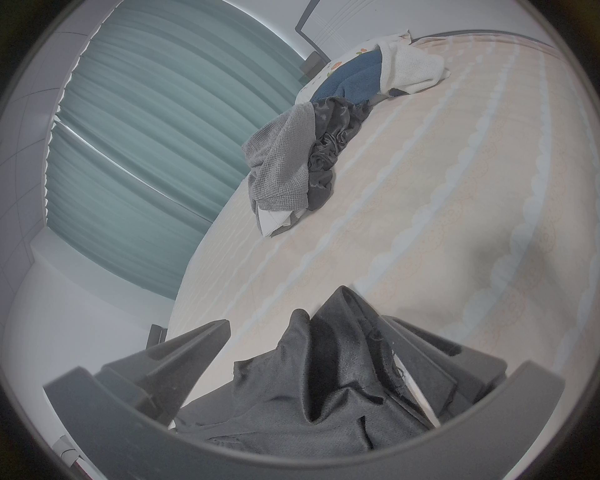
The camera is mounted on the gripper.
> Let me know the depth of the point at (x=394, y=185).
About 15 centimeters
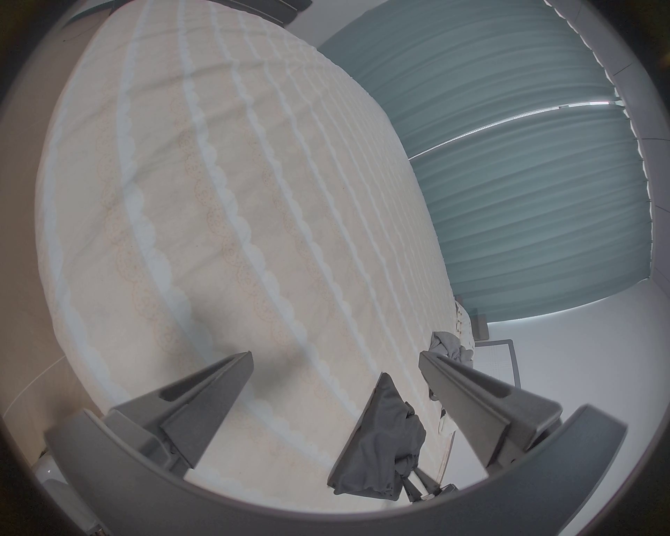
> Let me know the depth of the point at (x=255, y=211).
About 17 centimeters
